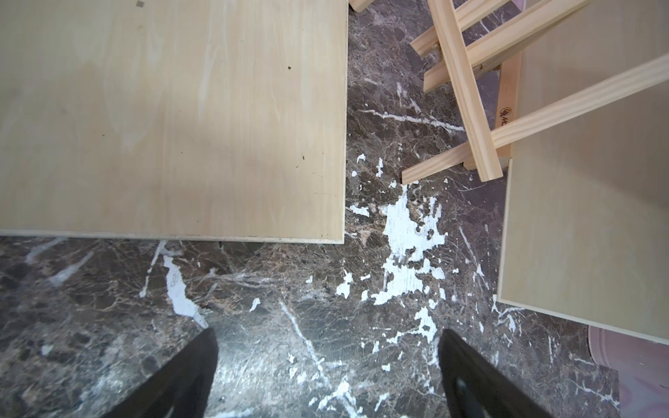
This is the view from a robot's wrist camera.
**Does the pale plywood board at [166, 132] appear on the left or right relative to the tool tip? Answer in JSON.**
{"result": "left"}

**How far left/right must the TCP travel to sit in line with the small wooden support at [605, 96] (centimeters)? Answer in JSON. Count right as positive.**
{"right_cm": 18.6}

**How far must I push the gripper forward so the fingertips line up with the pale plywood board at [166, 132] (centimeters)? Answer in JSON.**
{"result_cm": 10.1}

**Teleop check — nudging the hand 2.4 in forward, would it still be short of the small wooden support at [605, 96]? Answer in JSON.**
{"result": true}

